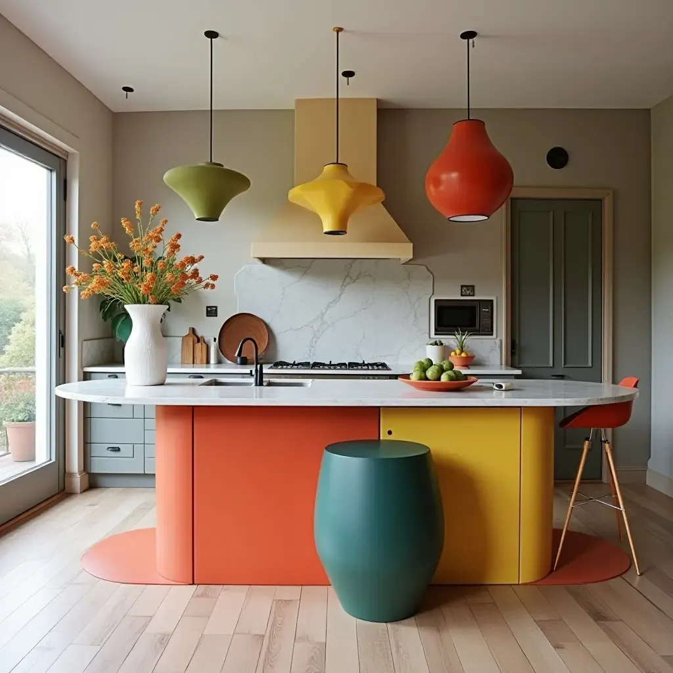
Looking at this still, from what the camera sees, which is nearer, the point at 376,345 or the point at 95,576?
the point at 95,576

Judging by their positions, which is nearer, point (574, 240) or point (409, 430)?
point (409, 430)

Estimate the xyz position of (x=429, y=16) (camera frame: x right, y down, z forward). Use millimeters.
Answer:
(478, -1646, 3346)

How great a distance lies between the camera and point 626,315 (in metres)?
4.77

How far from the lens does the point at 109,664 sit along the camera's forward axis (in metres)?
2.08

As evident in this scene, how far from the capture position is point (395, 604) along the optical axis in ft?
7.79

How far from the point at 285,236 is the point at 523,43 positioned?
1.83 metres

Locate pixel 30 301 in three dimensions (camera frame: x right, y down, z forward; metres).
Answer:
(-1.80, -0.20, 3.83)

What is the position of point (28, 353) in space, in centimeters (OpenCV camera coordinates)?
(-180, 10, 380)

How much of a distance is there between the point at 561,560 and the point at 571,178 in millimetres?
2913

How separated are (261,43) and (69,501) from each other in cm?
298

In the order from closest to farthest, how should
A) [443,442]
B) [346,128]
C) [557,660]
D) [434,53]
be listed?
1. [557,660]
2. [443,442]
3. [434,53]
4. [346,128]

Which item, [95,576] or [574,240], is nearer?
[95,576]

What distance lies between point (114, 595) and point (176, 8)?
2.77 meters

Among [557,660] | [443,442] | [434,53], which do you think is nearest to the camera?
[557,660]

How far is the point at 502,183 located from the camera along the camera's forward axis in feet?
9.03

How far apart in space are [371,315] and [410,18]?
2094 mm

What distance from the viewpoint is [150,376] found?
2.99 metres

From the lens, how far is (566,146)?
4.79 m

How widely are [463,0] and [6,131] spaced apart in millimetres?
2466

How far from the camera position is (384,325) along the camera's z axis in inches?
191

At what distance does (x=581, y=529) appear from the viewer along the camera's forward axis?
11.4ft

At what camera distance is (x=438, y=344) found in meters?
4.50
